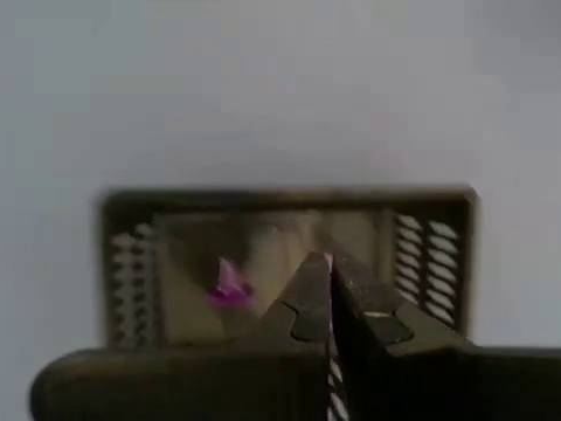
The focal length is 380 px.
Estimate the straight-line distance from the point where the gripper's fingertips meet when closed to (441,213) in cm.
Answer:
9.1

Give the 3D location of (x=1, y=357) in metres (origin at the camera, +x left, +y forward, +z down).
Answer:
(0.130, 0.181, 0.068)

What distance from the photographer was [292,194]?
0.146 m

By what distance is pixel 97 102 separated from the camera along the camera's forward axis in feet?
0.586

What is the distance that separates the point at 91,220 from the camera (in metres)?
0.183

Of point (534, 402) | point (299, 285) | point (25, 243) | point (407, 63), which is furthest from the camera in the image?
point (407, 63)

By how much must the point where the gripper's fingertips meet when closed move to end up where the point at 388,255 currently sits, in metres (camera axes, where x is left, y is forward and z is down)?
(-0.045, 0.101, 0.007)

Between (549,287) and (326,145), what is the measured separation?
0.174 m

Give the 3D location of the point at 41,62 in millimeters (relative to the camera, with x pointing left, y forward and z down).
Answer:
(107, 173, -66)

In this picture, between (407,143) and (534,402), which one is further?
(407,143)

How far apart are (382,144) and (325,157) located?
33 millimetres

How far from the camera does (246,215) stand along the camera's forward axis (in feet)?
0.636

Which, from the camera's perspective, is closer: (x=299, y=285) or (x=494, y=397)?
(x=494, y=397)

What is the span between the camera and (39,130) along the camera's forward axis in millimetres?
175

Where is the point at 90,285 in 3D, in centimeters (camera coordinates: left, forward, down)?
(9.1, 18.6, 3.6)

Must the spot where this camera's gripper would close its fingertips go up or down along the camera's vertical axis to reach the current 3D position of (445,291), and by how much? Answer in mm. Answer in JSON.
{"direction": "down", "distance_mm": 20}

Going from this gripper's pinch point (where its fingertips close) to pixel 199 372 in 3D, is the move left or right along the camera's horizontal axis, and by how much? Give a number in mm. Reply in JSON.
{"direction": "left", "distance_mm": 22}

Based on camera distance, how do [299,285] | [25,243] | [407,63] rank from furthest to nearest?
[407,63]
[25,243]
[299,285]

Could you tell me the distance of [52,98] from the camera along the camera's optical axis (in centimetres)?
17.5

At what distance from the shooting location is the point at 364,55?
0.199 meters

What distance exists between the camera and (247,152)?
19.3cm

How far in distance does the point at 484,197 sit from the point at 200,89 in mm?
171

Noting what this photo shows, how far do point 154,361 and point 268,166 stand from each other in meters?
0.165

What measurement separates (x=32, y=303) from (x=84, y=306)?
2.3 centimetres

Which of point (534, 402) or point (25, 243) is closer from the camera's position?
point (534, 402)

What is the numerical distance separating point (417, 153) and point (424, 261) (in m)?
0.062

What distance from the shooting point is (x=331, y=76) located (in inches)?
7.77
